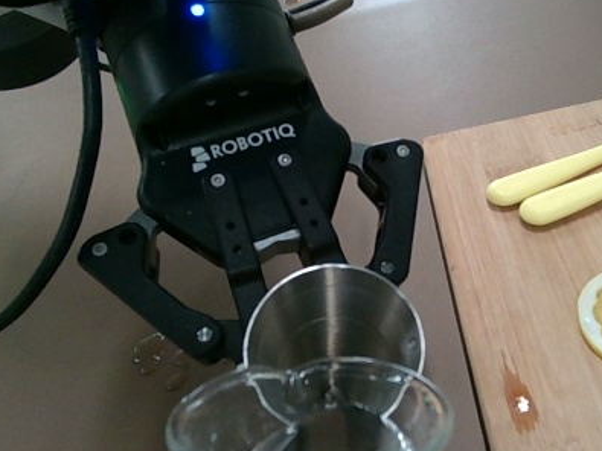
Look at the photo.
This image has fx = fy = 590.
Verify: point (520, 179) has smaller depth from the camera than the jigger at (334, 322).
no
